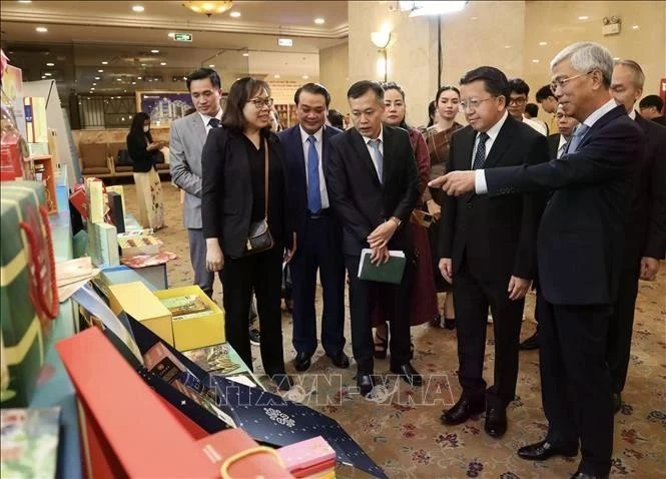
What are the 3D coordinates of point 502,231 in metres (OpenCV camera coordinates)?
(0.69, -0.03, 2.26)

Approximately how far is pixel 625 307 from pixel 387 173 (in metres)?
1.27

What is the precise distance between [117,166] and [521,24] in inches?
400

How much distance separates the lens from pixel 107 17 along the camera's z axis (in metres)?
10.9

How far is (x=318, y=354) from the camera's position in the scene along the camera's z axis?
339cm

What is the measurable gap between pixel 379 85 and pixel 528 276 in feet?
3.95

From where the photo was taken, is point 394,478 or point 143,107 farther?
point 143,107

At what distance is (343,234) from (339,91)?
448 inches

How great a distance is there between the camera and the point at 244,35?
12.5 meters

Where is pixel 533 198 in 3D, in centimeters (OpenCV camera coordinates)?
(77, -16, 216)

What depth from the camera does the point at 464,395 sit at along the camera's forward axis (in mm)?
2600

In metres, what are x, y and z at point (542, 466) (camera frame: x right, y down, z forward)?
(0.84, 0.91, 2.25)

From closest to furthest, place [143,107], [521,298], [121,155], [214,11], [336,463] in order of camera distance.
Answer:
[336,463], [521,298], [214,11], [121,155], [143,107]

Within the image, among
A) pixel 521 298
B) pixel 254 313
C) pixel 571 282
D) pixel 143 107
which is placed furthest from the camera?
pixel 143 107

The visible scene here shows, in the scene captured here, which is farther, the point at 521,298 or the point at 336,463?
the point at 521,298

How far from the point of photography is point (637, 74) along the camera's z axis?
272cm

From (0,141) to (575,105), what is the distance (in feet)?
5.57

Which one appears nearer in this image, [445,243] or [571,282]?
[571,282]

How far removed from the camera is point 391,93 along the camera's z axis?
11.3ft

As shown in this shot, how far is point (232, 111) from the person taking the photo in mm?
2496

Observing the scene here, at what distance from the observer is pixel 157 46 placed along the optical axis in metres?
13.9

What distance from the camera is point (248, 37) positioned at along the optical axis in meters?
12.9

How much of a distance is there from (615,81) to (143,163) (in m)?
5.83
